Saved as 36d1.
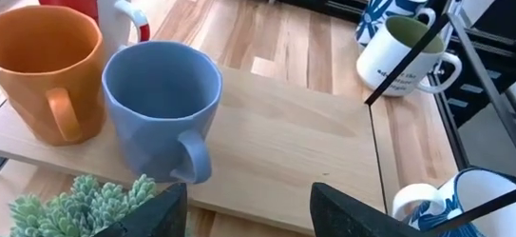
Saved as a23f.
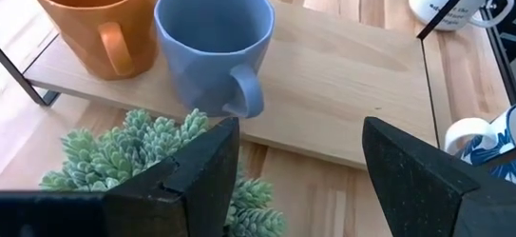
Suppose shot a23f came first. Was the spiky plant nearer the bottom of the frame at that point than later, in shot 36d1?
No.
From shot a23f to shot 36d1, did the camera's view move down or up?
Up.
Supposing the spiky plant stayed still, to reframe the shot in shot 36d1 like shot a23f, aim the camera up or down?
Down.
